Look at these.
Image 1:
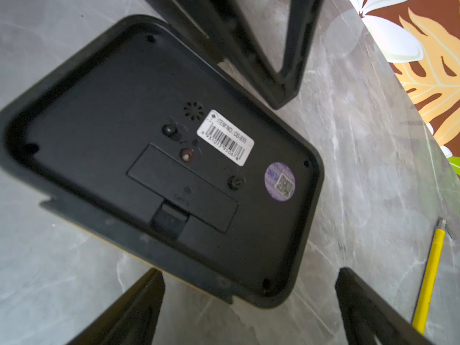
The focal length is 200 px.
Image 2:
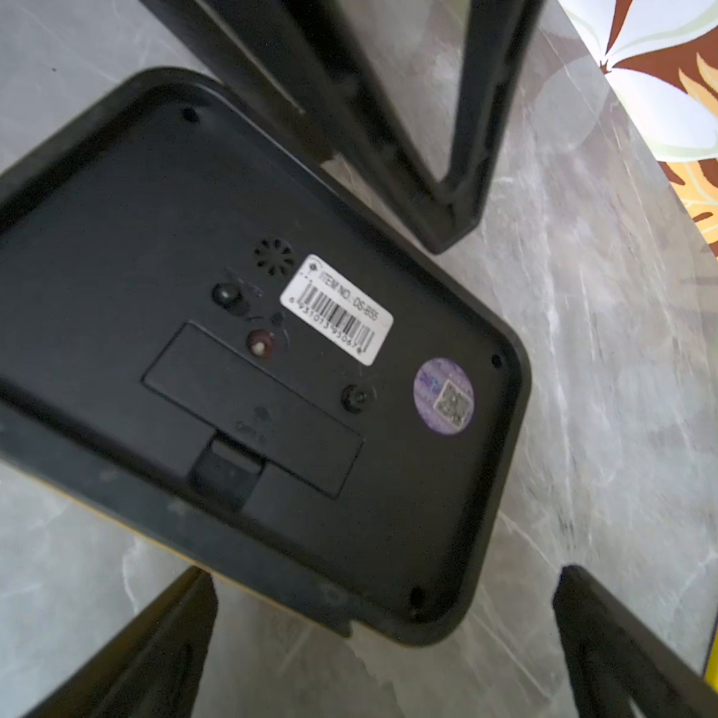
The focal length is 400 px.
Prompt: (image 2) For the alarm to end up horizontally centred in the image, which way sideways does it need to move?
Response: right

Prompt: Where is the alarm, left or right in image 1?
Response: left

